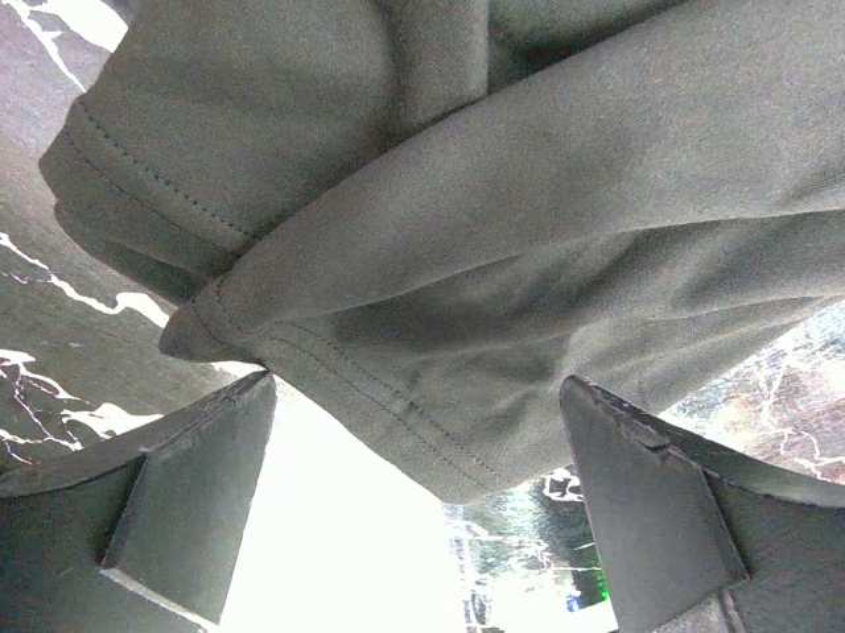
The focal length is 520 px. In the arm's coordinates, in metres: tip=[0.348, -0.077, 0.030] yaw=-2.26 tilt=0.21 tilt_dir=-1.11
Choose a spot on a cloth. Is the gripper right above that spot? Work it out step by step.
Cloth: pixel (432, 210)
Going straight down, the gripper lands at: (417, 387)
Gap right in the picture ≈ 0.002 m
Gap up in the picture ≈ 0.062 m
Picture right, in the arm's axes = (cos(yaw), sin(yaw)) = (cos(-2.26), sin(-2.26)) = (-0.636, -0.772)
Picture up, in the arm's axes = (-sin(yaw), cos(yaw)) = (0.772, -0.636)
Move = gap right · picture right + gap up · picture up = 0.002 · (-0.636, -0.772) + 0.062 · (0.772, -0.636) = (0.047, -0.041) m
Target = tip + move = (0.348, -0.077) + (0.047, -0.041) = (0.395, -0.118) m
Length of the move = √(0.047² + (-0.041)²) = 0.062 m
Lined up (within 0.02 m)? 0.062 ≥ 0.02, so no
